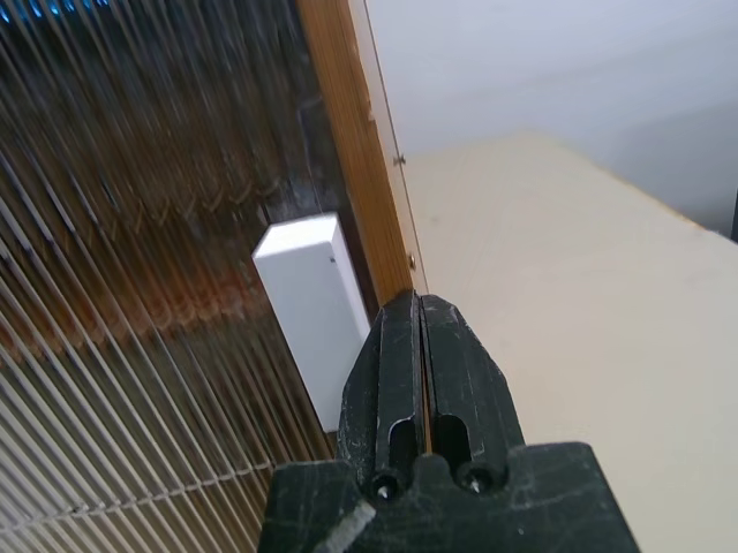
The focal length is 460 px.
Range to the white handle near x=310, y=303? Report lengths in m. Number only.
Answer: 0.104
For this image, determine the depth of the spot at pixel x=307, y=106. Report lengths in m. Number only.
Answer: 0.100
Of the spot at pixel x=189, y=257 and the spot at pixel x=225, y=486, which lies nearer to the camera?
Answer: spot at pixel x=189, y=257
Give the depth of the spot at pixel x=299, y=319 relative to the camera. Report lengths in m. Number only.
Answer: 0.107
